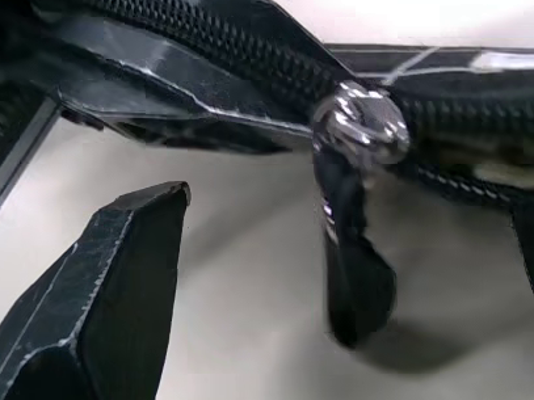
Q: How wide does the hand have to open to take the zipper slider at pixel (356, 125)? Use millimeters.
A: Around 13 millimeters
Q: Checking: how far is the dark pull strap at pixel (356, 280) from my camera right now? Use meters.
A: Around 0.089 meters
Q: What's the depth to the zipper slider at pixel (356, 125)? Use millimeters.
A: Around 68 millimeters
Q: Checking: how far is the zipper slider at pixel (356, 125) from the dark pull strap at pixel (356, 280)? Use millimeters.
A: Around 34 millimeters
